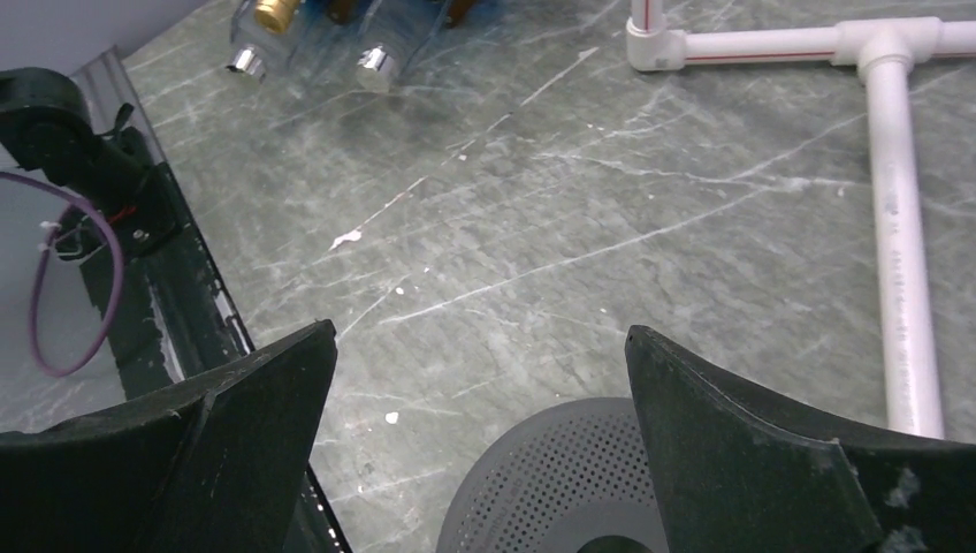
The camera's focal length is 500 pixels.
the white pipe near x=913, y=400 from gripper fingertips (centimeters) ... 29
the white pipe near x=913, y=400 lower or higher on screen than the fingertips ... lower
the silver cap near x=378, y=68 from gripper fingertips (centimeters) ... 36
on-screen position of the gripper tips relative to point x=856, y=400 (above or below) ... above
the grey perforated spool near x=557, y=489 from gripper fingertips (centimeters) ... 17
